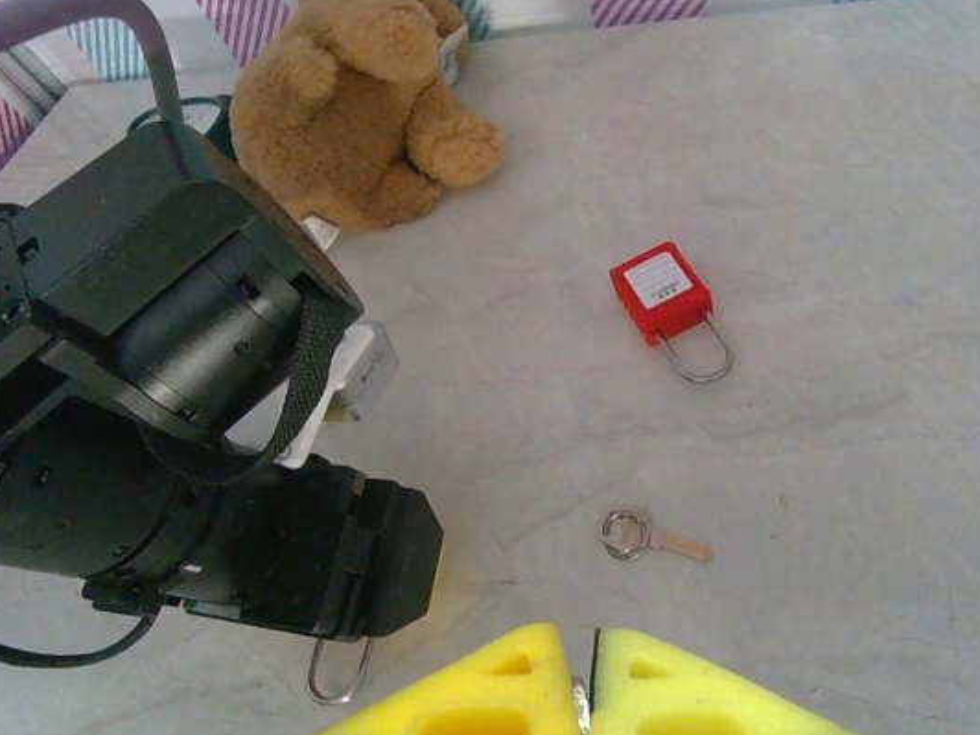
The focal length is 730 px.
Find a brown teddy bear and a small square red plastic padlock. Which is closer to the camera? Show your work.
Brown teddy bear: at (350, 128), depth ≈ 43.5 cm
Small square red plastic padlock: at (658, 284), depth ≈ 37.8 cm
Compare the depths: 37.8 < 43.5
Answer: small square red plastic padlock
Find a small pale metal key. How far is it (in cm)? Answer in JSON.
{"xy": [629, 533], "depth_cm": 33.1}
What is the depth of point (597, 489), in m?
0.349
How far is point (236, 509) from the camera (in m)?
0.242
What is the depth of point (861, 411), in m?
0.334
